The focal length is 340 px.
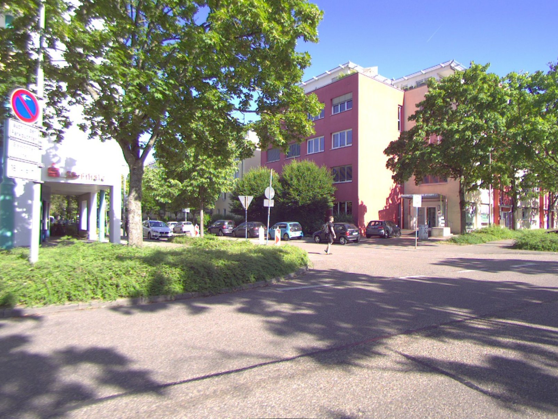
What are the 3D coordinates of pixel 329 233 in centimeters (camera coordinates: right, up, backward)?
(242, -108, -1630)

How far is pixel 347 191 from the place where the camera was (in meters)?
33.2

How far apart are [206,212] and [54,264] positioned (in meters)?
44.4

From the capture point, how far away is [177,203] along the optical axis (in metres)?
21.4

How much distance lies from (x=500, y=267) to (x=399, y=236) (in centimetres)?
1518

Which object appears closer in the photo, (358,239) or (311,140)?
(358,239)

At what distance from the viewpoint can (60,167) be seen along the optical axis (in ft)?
56.7

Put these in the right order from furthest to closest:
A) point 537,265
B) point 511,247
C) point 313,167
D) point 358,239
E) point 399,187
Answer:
point 399,187
point 313,167
point 358,239
point 511,247
point 537,265

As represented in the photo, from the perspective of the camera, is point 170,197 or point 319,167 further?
point 319,167

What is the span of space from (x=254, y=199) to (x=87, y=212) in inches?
640

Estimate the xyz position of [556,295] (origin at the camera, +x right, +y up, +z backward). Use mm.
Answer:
(5432, -1623, -6586)

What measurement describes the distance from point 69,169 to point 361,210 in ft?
79.0

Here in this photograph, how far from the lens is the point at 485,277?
8936 millimetres

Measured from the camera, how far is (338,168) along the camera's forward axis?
120 ft

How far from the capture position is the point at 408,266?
35.5ft

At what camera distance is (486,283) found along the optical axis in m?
7.85

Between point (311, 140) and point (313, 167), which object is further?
point (311, 140)

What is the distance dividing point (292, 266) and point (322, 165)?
24.2m

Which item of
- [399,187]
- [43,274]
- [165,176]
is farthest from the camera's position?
[399,187]

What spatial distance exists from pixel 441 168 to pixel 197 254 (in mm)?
20338

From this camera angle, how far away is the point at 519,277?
341 inches

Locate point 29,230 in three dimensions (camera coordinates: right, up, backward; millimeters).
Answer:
(-11763, -974, -16489)

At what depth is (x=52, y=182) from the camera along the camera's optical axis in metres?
19.3
